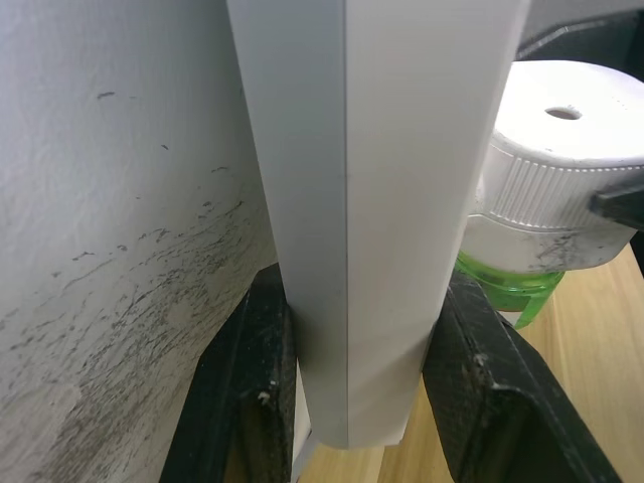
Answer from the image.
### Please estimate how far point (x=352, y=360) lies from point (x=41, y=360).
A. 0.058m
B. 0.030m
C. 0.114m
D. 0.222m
A

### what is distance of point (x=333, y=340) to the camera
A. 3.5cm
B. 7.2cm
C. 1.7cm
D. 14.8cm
B

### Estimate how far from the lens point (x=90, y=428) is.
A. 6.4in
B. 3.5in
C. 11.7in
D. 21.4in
B

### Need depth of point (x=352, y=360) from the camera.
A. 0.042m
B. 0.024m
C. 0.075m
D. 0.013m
C

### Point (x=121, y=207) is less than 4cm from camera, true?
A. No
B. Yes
A

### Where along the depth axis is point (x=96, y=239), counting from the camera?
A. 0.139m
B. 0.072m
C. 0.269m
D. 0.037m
B

